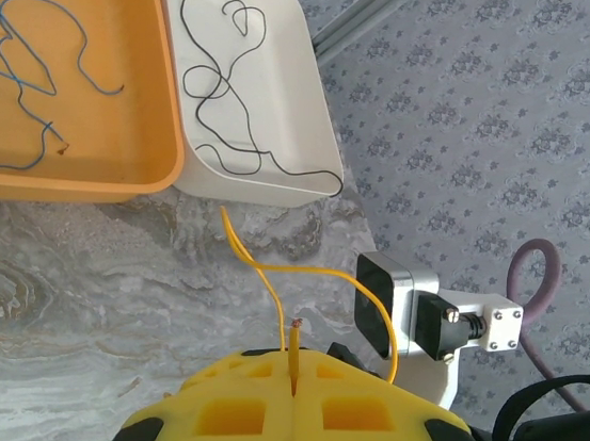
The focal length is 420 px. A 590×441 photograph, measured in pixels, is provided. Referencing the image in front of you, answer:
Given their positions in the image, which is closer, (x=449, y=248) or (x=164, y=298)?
(x=164, y=298)

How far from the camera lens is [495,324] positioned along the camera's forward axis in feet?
0.629

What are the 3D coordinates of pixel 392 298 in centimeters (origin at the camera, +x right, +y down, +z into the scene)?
(4.4, 3.5, 19.0)

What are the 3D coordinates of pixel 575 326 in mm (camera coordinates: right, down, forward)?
(401, 152, 600)

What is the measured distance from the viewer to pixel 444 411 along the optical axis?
6.6 cm

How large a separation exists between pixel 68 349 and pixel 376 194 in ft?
1.965

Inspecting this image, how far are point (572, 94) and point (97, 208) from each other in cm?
63.7

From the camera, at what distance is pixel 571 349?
60.5 centimetres

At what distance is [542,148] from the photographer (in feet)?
2.035

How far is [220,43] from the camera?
0.602m

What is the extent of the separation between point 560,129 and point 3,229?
2.265ft

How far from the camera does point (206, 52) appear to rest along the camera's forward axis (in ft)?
1.879

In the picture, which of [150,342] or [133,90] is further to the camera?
[133,90]

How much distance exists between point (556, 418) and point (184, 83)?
49.4 cm

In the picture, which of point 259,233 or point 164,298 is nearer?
point 164,298

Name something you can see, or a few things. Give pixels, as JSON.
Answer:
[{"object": "yellow cable", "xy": [261, 272]}]

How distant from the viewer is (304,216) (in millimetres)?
617

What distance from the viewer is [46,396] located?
0.316 meters
